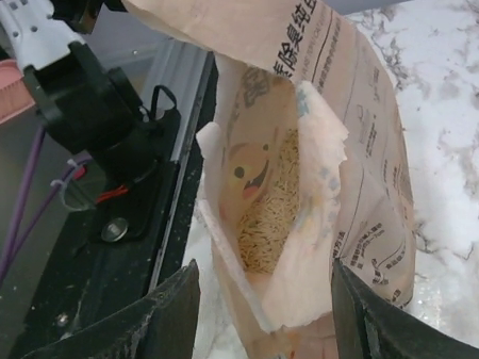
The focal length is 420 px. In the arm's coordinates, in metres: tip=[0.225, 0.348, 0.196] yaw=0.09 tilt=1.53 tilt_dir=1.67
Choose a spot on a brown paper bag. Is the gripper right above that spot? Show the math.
Brown paper bag: at (306, 186)
Spot straight below the gripper: (281, 309)
Offset right in the picture ≈ 0.016 m
Offset up in the picture ≈ 0.045 m
Picture right, in the arm's axes = (cos(yaw), sin(yaw)) = (cos(0.09), sin(0.09)) = (0.996, 0.090)
Picture up, in the arm's axes = (-sin(yaw), cos(yaw)) = (-0.090, 0.996)
Move = offset right · picture right + offset up · picture up = 0.016 · (0.996, 0.090) + 0.045 · (-0.090, 0.996) = (0.012, 0.046) m
New position = tip + move = (0.225, 0.348) + (0.012, 0.046) = (0.237, 0.394) m
Length of the move = √(0.012² + 0.046²) = 0.048 m
Lined up (within 0.02 m)? 0.048 ≥ 0.02, so no
